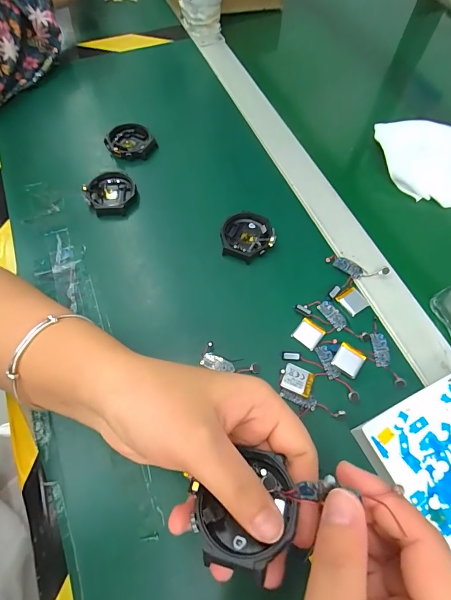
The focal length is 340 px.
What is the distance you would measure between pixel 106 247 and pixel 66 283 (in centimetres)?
5.0

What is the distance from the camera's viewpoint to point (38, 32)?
1.384ft

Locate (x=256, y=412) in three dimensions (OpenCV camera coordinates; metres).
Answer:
(0.016, 0.058, 0.176)

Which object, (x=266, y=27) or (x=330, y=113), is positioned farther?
(x=330, y=113)

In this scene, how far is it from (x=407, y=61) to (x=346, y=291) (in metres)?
0.669

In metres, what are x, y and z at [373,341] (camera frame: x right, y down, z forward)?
(0.124, 0.035, 0.286)

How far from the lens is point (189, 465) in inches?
5.75

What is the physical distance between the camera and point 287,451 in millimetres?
177

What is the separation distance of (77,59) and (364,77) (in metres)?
0.991

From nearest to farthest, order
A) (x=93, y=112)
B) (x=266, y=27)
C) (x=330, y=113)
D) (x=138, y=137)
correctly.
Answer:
(x=138, y=137) → (x=93, y=112) → (x=266, y=27) → (x=330, y=113)

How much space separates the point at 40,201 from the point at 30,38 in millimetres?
245

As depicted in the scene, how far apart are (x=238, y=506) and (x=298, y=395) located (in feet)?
0.411

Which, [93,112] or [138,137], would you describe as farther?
[93,112]

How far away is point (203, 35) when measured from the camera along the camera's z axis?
491 mm

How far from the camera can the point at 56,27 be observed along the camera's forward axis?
1.390 ft

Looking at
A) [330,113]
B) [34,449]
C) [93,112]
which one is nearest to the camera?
[34,449]

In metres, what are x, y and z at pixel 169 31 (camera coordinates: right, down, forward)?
(-0.080, -0.389, 0.494)

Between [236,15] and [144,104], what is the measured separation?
21.3cm

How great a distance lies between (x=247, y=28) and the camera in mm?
563

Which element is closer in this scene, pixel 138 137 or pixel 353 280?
pixel 353 280

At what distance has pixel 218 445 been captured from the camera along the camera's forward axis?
14.8cm

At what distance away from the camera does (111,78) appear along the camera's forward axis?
483 millimetres

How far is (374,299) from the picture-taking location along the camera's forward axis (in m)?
0.306
